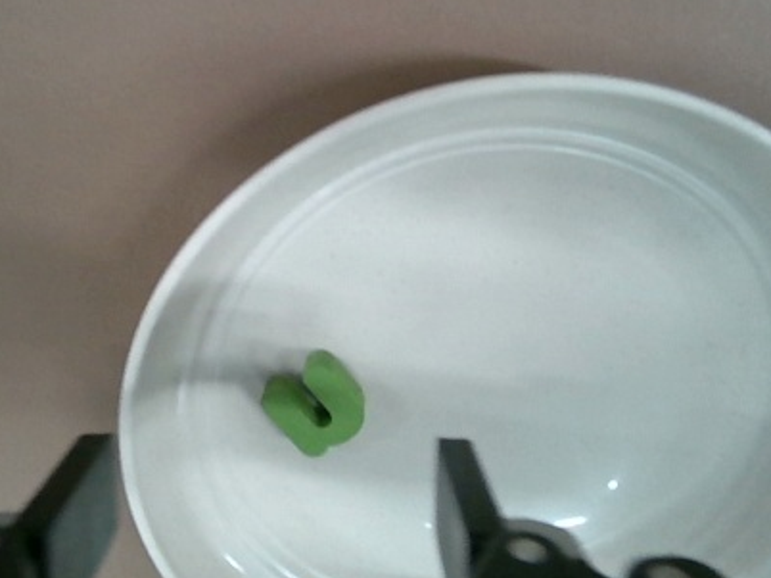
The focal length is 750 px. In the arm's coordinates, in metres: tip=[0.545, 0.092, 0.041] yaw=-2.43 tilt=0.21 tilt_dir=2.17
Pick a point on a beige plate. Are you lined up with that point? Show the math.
Beige plate: pixel (612, 313)
Spot straight below the gripper: (290, 371)
Gap right in the picture ≈ 0.086 m
Gap up in the picture ≈ 0.017 m
Picture right, in the arm's axes = (cos(yaw), sin(yaw)) = (cos(-2.43), sin(-2.43)) = (-0.757, -0.653)
Picture up, in the arm's axes = (-sin(yaw), cos(yaw)) = (0.653, -0.757)
Move = gap right × picture right + gap up × picture up = 0.086 × (-0.757, -0.653) + 0.017 × (0.653, -0.757) = (-0.054, -0.069) m
New position = tip + move = (0.545, 0.092) + (-0.054, -0.069) = (0.491, 0.023) m
Length of the move = √((-0.054)² + (-0.069)²) = 0.088 m
Lined up (within 0.02 m)? 0.088 ≥ 0.02, so no
